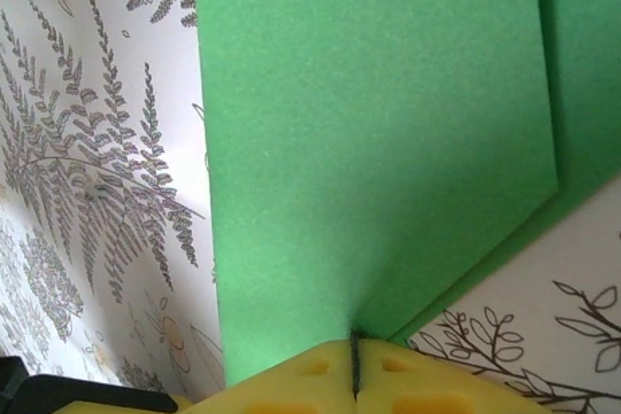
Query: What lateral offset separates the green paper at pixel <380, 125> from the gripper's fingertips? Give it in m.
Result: right 0.003m
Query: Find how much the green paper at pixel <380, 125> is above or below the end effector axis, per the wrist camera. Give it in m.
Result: up 0.046m
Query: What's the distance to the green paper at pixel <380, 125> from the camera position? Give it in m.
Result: around 0.073m
